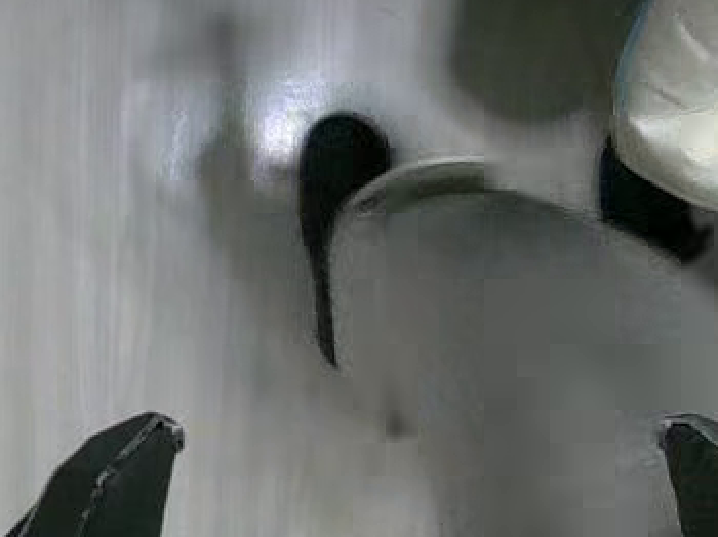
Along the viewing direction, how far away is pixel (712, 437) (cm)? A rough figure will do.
about 10 cm
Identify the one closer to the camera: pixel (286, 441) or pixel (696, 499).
pixel (696, 499)
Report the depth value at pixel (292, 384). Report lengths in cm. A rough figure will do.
about 64 cm
